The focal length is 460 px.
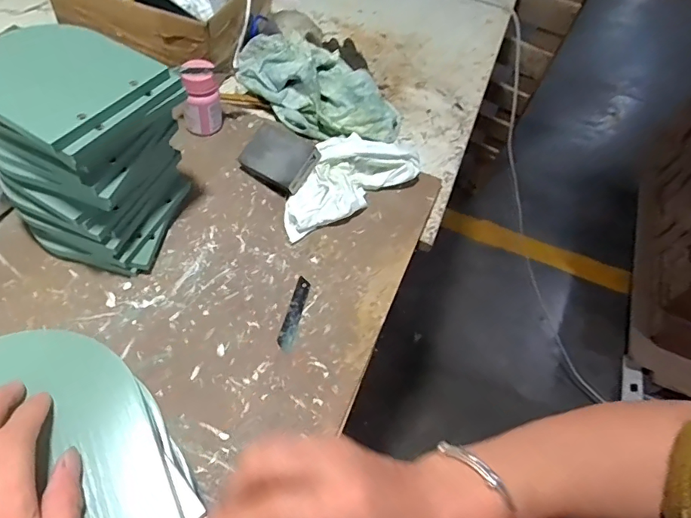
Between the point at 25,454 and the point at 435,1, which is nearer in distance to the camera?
the point at 25,454

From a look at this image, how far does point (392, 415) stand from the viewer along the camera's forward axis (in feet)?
4.847

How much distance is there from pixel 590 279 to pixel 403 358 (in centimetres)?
79.2

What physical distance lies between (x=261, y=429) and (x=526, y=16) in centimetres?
143.7

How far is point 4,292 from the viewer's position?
506 mm

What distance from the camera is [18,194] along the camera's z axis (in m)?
0.478

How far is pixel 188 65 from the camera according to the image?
2.132 ft

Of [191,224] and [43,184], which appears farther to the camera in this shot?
[191,224]

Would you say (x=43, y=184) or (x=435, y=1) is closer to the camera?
(x=43, y=184)

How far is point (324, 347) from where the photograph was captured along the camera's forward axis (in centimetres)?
53.4

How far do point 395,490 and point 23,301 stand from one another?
0.484 metres

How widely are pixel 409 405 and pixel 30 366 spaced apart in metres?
1.334

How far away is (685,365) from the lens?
1.519m

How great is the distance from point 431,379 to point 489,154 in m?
0.885

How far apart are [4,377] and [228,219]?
1.285ft

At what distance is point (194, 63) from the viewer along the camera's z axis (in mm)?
652

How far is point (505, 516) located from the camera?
0.277 metres

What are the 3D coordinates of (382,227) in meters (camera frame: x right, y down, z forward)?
(0.048, -0.044, 0.655)

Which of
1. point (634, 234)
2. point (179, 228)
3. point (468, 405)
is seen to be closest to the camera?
point (179, 228)

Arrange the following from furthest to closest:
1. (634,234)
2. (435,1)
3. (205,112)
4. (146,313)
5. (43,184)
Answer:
(634,234)
(435,1)
(205,112)
(146,313)
(43,184)

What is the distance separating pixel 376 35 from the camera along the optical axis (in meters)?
1.002

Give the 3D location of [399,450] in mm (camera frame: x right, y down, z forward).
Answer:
(160, 590, 1452)

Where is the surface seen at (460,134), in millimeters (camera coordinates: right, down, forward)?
(190, -211, 820)
